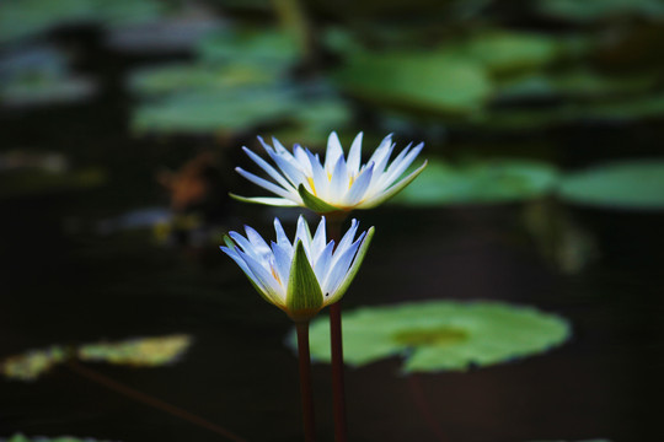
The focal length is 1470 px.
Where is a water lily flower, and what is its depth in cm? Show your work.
Pixel: (333, 174)
Opposite edges: (237, 172), (422, 170)
Apparent size = √((422 - 237)² + (172 - 170)²) = 185 px
Real size ≈ 9.6 cm
Depth = focal length · real size / apparent size = 1470 · 9.6 / 185 = 76.3 cm
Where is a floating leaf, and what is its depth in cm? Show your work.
Pixel: (440, 335)
Opposite edges: (290, 338), (568, 330)
Apparent size = √((568 - 290)² + (338 - 330)²) = 278 px
Real size ≈ 20.4 cm
Depth = focal length · real size / apparent size = 1470 · 20.4 / 278 = 107.9 cm
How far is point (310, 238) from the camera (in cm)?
75.0
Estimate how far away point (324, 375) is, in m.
1.04
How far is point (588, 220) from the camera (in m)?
1.46
